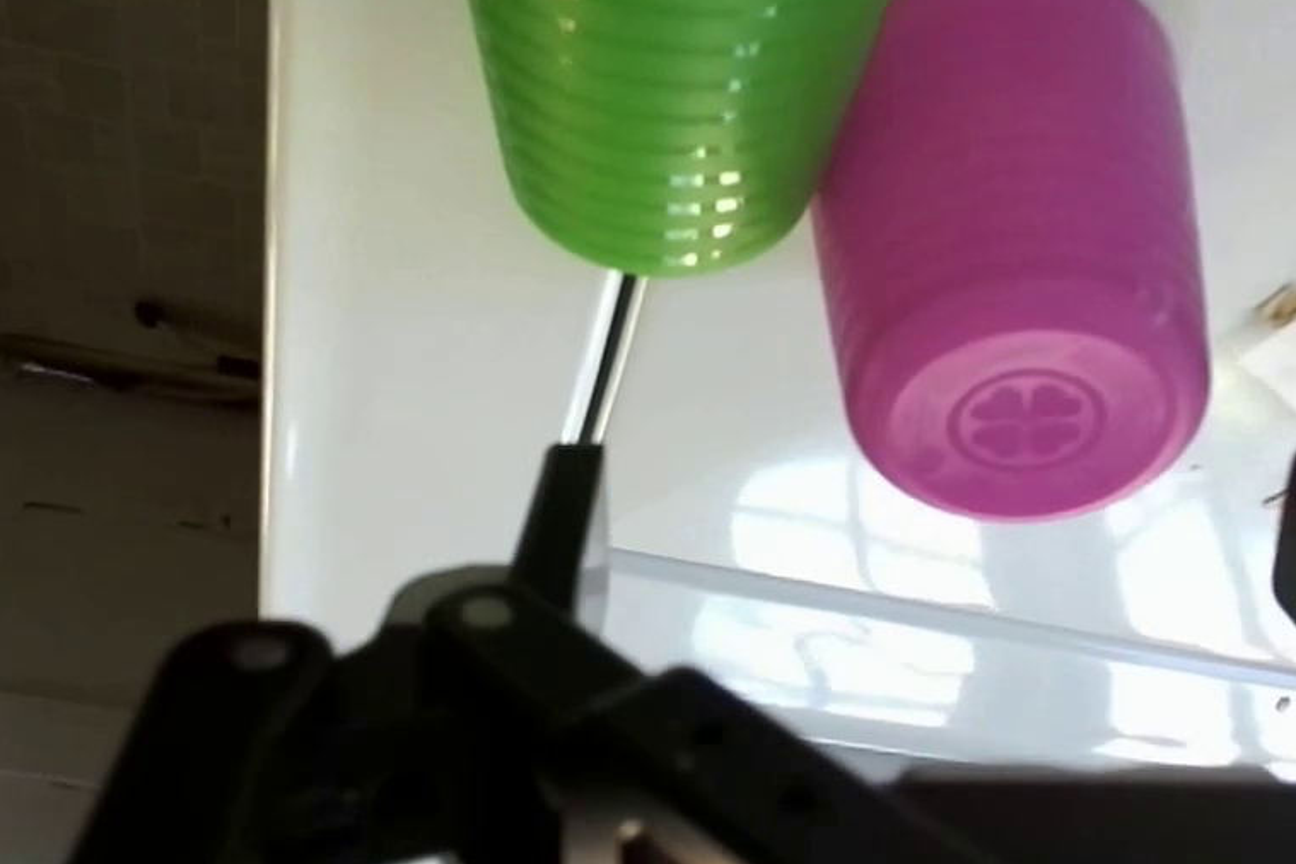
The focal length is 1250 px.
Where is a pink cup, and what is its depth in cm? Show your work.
Pixel: (1011, 197)
Opposite edges: (818, 257), (1196, 215)
Size in the image = √((1196 - 818)² + (257 - 215)²) = 380 px
Actual size ≈ 6.3 cm
Depth = focal length × actual size / size in the image = 1250 × 6.3 / 380 = 20.7 cm
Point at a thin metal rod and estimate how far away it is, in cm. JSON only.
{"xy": [608, 359], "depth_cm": 31.9}
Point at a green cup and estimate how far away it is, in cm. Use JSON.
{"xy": [695, 43], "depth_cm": 17.1}
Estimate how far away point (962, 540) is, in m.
0.368
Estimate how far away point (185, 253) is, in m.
1.564
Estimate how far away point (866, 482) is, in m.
0.350
